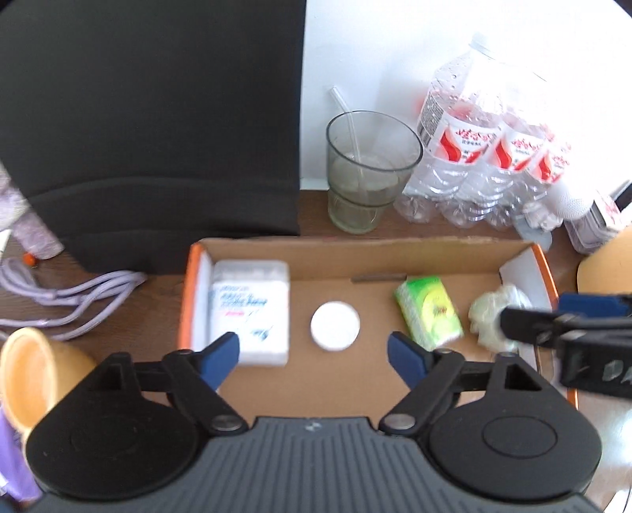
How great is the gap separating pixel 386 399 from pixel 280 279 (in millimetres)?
142

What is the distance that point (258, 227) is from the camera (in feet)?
0.746

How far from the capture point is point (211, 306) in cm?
22.4

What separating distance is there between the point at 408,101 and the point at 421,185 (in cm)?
8.5

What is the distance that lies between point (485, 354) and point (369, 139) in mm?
247

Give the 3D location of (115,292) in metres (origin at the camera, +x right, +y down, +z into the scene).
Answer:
(-0.200, 0.028, 0.248)

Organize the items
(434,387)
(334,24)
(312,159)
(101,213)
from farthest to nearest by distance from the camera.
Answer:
(312,159) > (101,213) > (334,24) > (434,387)

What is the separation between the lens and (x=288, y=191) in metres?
0.189

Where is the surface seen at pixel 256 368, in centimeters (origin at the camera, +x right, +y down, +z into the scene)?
(-5.1, 9.1, 24.4)

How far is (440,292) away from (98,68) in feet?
1.035

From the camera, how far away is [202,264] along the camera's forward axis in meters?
0.217

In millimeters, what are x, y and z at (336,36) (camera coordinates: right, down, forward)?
(18, -184, 184)

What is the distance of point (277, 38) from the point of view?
0.317 ft

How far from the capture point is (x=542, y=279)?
237 mm

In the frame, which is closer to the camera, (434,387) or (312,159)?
(434,387)

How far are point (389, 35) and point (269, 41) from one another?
0.148 m

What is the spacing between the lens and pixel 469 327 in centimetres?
27.1

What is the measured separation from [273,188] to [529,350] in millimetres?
300

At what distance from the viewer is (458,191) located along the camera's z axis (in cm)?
27.6

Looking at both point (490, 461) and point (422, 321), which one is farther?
point (422, 321)

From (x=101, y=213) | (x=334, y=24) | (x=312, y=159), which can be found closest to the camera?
(x=334, y=24)

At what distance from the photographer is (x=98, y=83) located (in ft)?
0.338
